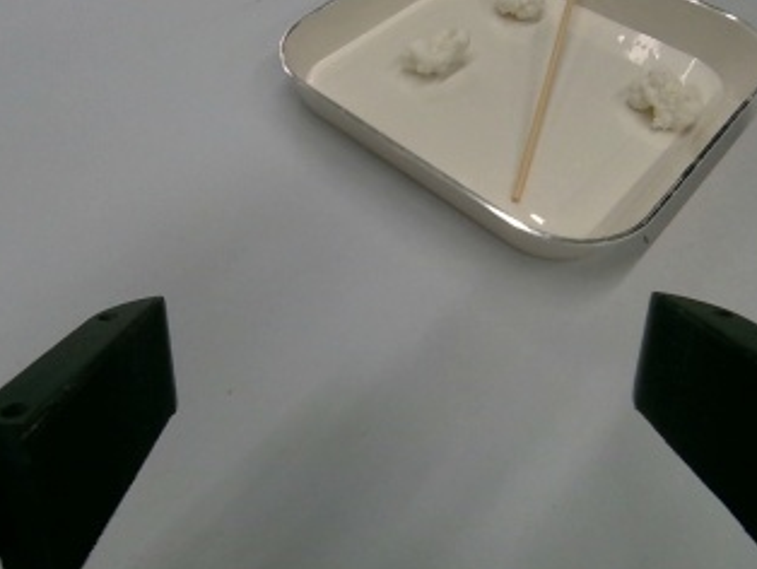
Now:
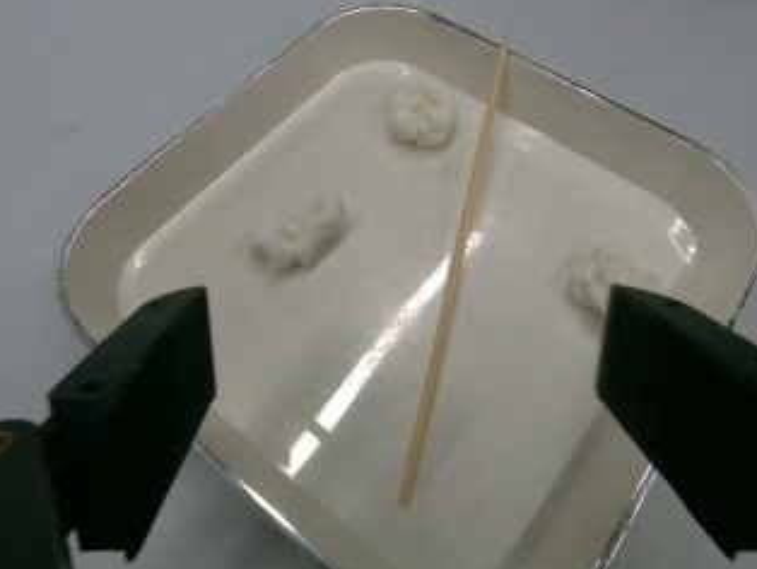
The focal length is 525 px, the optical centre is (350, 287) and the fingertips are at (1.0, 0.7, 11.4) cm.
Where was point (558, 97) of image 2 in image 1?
out of view
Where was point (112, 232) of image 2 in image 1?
[311, 39]
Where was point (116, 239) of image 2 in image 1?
[312, 45]
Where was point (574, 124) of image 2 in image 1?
[633, 6]
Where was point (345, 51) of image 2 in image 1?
out of view
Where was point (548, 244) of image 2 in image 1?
[613, 79]
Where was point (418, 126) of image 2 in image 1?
[519, 0]
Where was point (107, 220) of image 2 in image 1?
[309, 28]
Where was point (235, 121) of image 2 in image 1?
out of view
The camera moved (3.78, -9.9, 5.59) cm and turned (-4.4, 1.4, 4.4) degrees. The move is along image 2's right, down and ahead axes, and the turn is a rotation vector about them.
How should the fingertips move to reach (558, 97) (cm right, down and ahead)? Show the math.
Match in image 1: out of view, so can't triangulate
Depth ≈ 16.6 cm
Right of the camera = (x − centre x) × depth ÷ focal length = (558 − 350) × 16.6 ÷ 525 = 6.6 cm
Down from the camera = (y − centre y) × depth ÷ focal length = (97 − 287) × 16.6 ÷ 525 = -6.0 cm
Offset = (right, down, depth) − fingertips = (6.6, -6.0, 16.6) − (1.0, 0.7, 11.4) = (5.6, -6.7, 5.2) cm
Between the fingers? no
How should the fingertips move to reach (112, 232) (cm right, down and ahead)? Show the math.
Match in image 1: (311, 39)
Lens distortion: small
Without the rotation = (311, 39) rotated by (4.4, -1.4, -4.4) degrees = (275, -9)
Parallax in y = -9 − 232 = -241 px
Pixels from centre = -9 − 287 = -296 px
Depth = (focal length × move down − pixels from centre × move ahead) ÷ parallax = (525 × (-9.9) − (-296) × 5.59) ÷ (-241) = (-5197.5 − (-1654.64)) ÷ (-241) = -3542.86 ÷ (-241) = 14.7 cm
Right of the camera = (x − centre x) × depth ÷ focal length = (112 − 350) × 14.7 ÷ 525 = -6.7 cm
Down from the camera = (y − centre y) × depth ÷ focal length = (232 − 287) × 14.7 ÷ 525 = -1.5 cm
Offset = (right, down, depth) − fingertips = (-6.7, -1.5, 14.7) − (1.0, 0.7, 11.4) = (-7.7, -2.2, 3.3) cm
Between the fingers? no
